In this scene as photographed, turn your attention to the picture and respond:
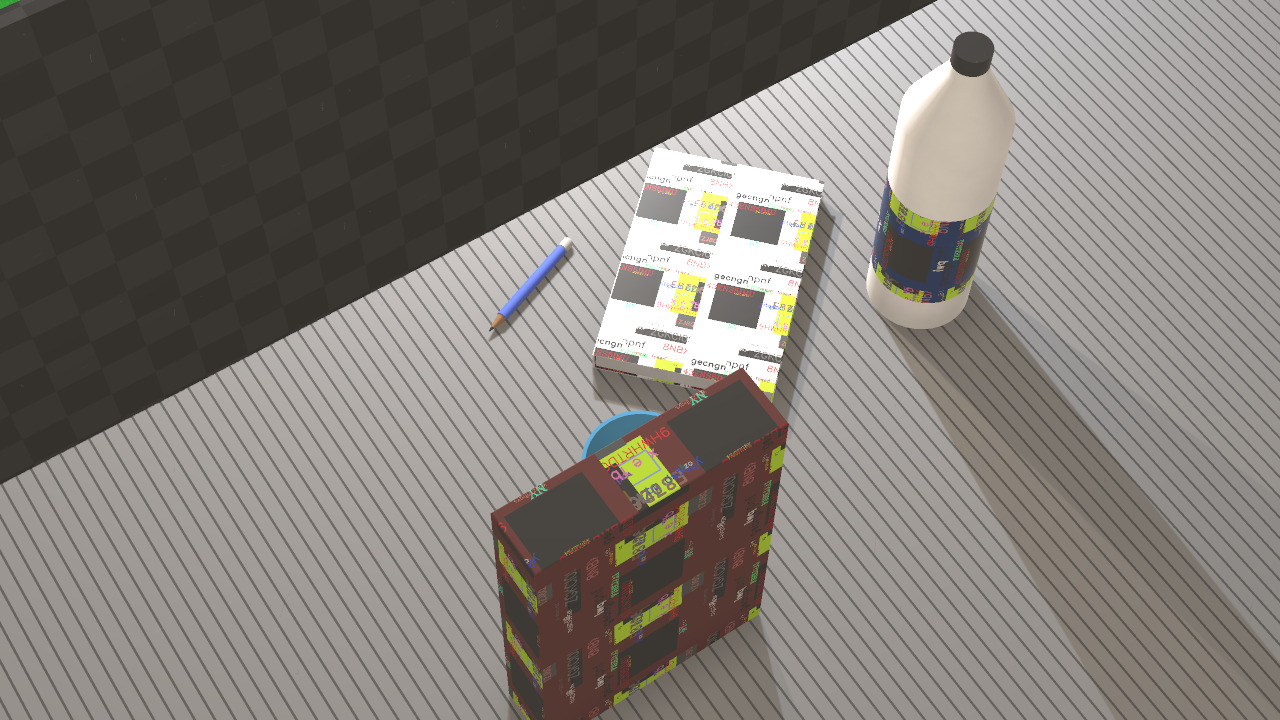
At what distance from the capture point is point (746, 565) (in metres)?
1.467

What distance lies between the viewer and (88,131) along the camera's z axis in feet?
5.980

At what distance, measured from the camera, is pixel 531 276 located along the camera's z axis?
1719 mm

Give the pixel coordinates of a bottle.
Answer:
[940,188]

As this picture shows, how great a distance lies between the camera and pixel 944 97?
1492mm

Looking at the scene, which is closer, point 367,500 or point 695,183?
point 367,500

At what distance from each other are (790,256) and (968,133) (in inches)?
10.32

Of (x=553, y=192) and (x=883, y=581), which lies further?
(x=553, y=192)

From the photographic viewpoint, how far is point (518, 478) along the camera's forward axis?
1626 millimetres

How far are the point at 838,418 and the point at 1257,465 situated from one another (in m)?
0.343

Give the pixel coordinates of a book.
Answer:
[709,273]

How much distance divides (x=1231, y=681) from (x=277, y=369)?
80.3cm

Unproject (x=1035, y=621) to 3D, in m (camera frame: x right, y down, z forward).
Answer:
(0.308, 0.203, 1.566)

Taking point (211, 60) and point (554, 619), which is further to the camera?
point (211, 60)

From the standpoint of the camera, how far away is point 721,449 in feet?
4.276

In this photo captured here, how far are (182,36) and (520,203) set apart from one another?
0.599 metres

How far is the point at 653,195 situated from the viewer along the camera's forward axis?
5.748 feet

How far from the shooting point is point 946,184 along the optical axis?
1536 millimetres

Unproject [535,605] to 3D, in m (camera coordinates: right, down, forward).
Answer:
(-0.067, 0.158, 1.296)
